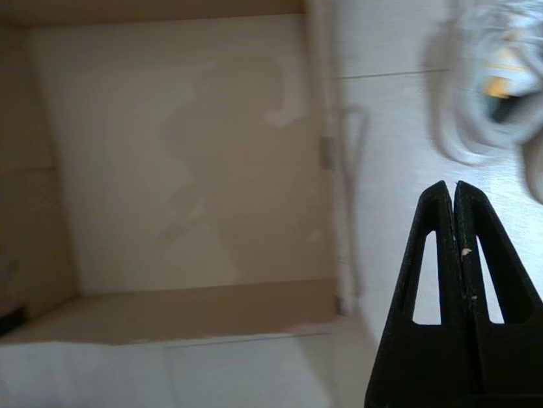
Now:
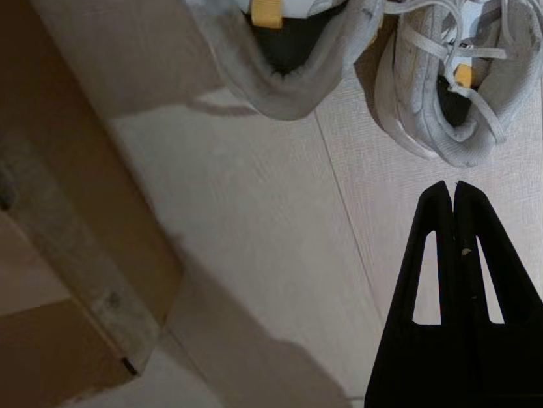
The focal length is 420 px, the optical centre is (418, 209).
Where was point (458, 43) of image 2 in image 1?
out of view
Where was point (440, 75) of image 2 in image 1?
out of view
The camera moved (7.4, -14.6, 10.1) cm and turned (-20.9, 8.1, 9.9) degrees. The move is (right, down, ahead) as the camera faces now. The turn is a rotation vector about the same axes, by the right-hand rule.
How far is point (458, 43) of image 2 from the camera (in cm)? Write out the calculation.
Same point in image 1: out of view, so can't triangulate
Depth ≈ 26.2 cm
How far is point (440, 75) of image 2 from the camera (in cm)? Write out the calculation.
Same point in image 1: out of view, so can't triangulate
Depth ≈ 26.7 cm
